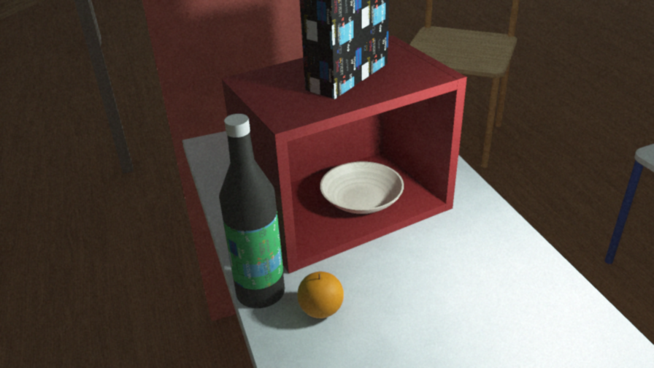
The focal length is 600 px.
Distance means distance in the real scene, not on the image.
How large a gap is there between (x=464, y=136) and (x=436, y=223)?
1.931 m

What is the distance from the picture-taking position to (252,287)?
2.883 feet

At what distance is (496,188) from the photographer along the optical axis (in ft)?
8.367

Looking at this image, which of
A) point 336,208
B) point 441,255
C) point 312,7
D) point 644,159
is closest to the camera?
point 312,7

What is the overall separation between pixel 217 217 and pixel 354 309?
1.087ft

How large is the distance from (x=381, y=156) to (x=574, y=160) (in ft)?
5.908

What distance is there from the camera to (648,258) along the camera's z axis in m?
2.171

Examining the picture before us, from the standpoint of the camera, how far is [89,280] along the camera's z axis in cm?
218.5

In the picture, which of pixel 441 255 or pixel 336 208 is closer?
pixel 441 255

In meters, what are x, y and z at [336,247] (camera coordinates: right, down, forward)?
(0.015, 0.103, 0.985)

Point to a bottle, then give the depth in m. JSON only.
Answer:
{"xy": [250, 222], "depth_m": 0.810}

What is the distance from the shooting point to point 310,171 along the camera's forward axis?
1149 millimetres

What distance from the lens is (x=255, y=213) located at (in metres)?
0.804

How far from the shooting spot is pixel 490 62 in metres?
2.486

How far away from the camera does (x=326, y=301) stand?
84.8 cm

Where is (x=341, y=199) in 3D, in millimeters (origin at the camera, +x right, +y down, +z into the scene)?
(25, 28, 1083)

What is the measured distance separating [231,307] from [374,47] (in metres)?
1.290

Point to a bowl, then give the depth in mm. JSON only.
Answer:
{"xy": [361, 187], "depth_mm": 1112}

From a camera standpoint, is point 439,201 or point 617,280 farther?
point 617,280
